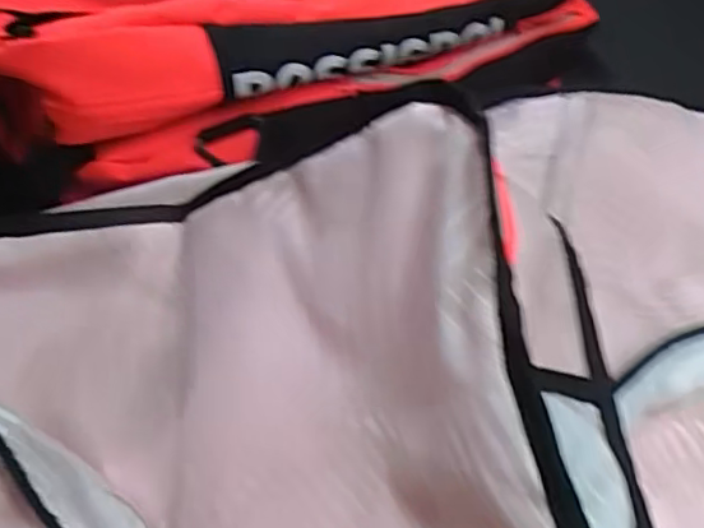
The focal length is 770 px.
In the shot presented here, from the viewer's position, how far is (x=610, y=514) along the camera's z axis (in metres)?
0.31

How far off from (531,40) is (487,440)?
433 mm

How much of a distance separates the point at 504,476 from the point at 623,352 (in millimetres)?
140

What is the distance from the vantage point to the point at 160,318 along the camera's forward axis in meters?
0.43

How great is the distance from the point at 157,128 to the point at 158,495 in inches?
9.29

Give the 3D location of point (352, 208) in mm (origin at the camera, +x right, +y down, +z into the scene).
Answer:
(0, -27, 371)

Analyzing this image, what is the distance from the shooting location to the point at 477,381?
29.0cm

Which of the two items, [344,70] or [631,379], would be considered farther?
[344,70]

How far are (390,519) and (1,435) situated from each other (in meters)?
0.20

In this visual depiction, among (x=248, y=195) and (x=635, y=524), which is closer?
(x=635, y=524)

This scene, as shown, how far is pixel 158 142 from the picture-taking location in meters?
0.51

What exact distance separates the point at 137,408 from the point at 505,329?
21.6cm

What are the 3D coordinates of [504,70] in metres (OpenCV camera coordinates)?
(0.128, -0.162, 0.631)

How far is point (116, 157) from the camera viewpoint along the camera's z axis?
0.52 metres

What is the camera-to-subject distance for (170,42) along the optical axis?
1.569ft

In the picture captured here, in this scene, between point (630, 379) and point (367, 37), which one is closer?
point (630, 379)

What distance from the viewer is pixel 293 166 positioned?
399 mm

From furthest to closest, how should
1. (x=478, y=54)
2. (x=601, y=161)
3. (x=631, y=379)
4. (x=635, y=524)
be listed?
(x=478, y=54)
(x=601, y=161)
(x=631, y=379)
(x=635, y=524)

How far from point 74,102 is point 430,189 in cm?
25.5

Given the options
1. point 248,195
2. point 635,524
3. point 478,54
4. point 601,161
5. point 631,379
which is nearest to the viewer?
point 635,524

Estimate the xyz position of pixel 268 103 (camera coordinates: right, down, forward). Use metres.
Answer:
(-0.057, -0.110, 0.525)

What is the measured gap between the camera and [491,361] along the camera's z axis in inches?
11.30

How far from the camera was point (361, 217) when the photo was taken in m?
0.37
